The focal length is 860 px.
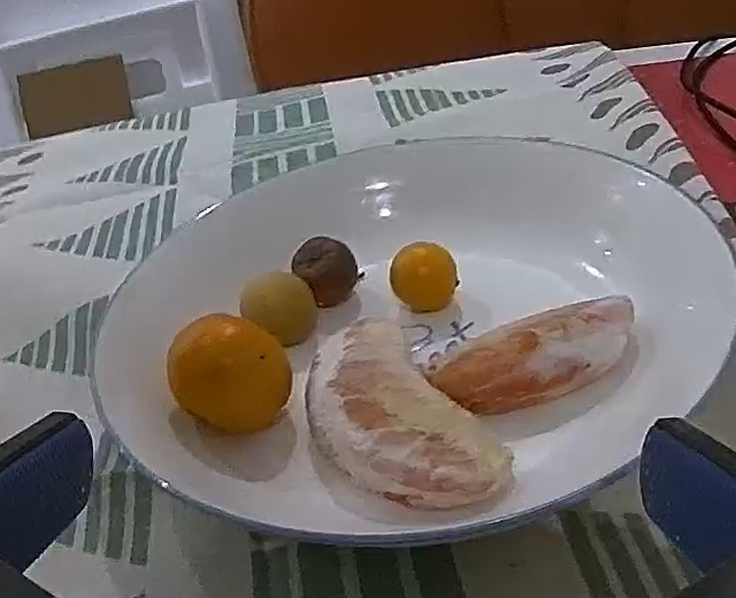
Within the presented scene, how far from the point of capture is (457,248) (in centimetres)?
32.8

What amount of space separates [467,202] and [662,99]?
0.18m

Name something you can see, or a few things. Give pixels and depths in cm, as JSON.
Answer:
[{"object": "white fruit plate", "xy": [626, 194], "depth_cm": 29.6}]

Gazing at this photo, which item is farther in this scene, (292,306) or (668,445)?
(292,306)

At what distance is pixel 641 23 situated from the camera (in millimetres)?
741

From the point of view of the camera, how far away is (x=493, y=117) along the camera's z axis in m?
0.43

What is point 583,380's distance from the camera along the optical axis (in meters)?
0.25

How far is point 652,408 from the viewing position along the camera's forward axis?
0.730 ft

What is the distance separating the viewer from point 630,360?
25.6 centimetres

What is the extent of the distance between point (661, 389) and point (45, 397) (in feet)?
0.71

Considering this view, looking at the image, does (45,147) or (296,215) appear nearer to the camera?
(296,215)

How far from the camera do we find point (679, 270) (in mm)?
261

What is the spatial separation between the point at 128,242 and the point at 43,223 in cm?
6.4

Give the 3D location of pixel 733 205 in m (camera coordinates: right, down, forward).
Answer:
(0.159, -0.038, 0.348)

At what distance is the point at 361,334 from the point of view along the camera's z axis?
0.914 feet

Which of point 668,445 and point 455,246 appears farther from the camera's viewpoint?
point 455,246

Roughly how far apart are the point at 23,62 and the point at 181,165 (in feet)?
4.59

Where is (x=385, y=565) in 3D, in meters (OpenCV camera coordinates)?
(0.005, 0.072, 0.225)
